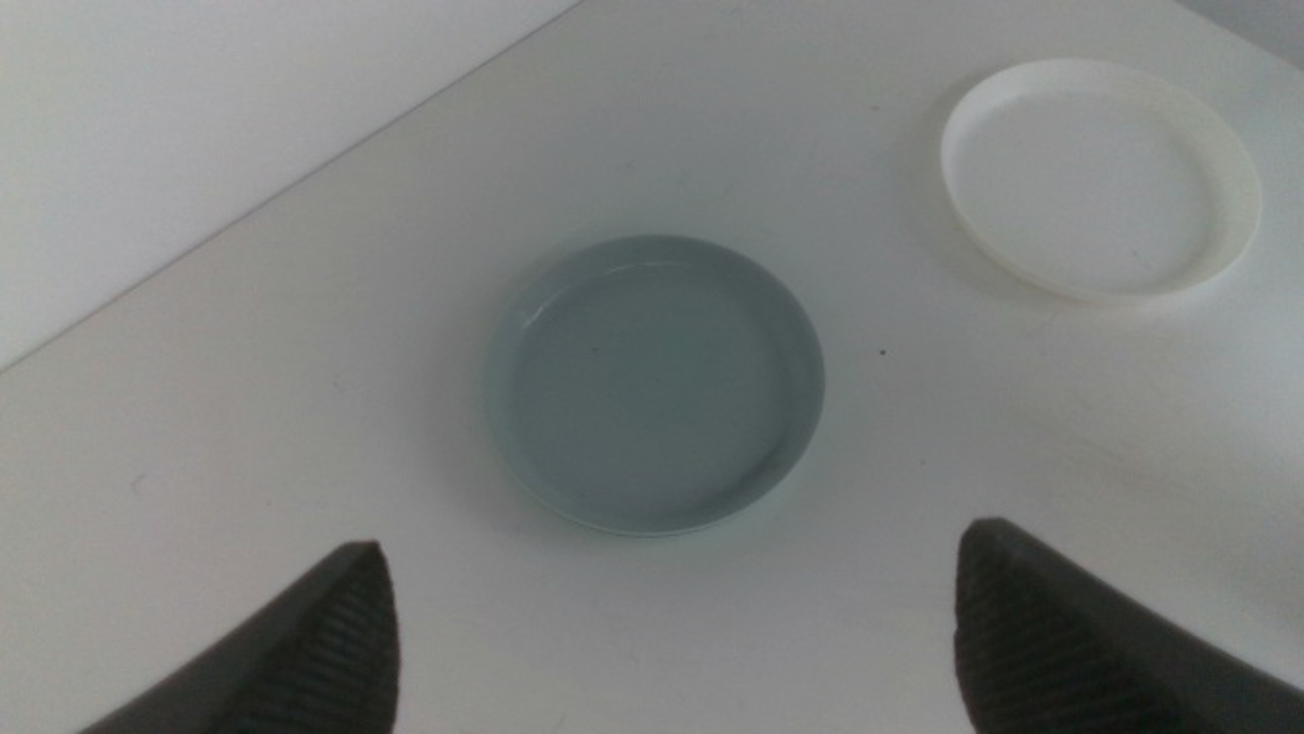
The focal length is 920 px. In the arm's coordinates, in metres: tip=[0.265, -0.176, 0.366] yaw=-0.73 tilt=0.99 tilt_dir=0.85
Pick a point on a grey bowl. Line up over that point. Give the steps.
Grey bowl: pixel (657, 378)
Going straight down, the gripper lands: below the picture
Error right in the picture ≈ -0.011 m
Error up in the picture ≈ 0.254 m
Picture right, in the arm's axes = (cos(yaw), sin(yaw)) = (cos(-0.73), sin(-0.73)) = (0.745, -0.667)
Picture up, in the arm's axes = (-sin(yaw), cos(yaw)) = (0.667, 0.745)
Move = error right × picture right + error up × picture up = -0.011 × (0.745, -0.667) + 0.254 × (0.667, 0.745) = (0.161, 0.197) m
Target = tip + move = (0.265, -0.176) + (0.161, 0.197) = (0.426, 0.021) m
Distance to move = √(0.161² + 0.197²) = 0.254 m
Lined up before moving (within 0.02 m)? 0.254 ≥ 0.02, so no
